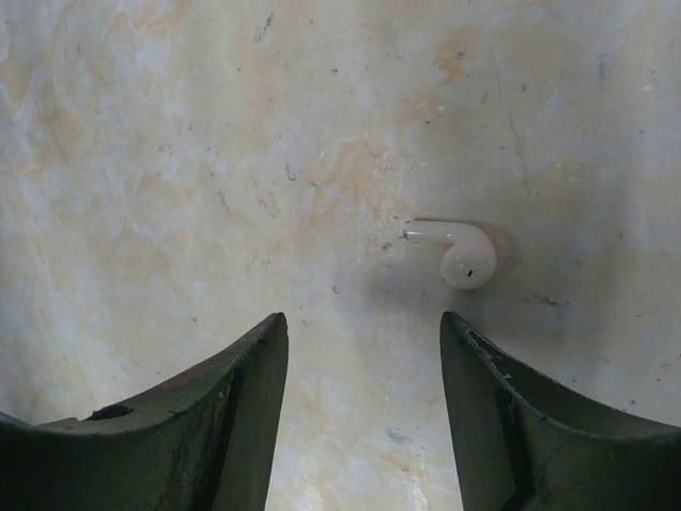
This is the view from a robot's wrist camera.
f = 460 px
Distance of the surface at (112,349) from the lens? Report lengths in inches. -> The depth is 11.0 inches.
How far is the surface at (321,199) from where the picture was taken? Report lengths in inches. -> Close to 6.6 inches.
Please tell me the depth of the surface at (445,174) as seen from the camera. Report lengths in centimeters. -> Close to 14.0 centimeters.
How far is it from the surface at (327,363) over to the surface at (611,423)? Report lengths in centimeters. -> Just about 13.0 centimeters.
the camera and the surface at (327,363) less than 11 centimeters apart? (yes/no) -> No.
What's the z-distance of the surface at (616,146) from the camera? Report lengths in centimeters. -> The depth is 11.2 centimeters.
